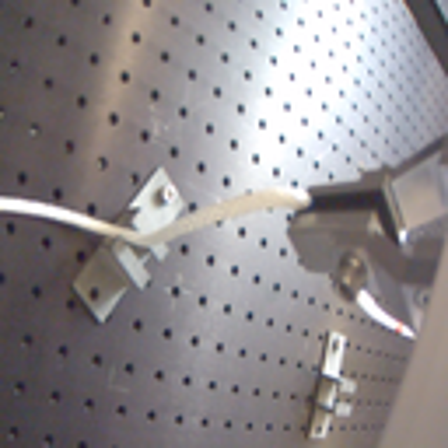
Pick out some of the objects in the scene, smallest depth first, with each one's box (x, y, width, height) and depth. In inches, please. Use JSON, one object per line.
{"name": "metal clip bracket", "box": [74, 168, 112, 154], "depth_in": 8.9}
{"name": "metal clip bracket", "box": [308, 332, 49, 106], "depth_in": 13.6}

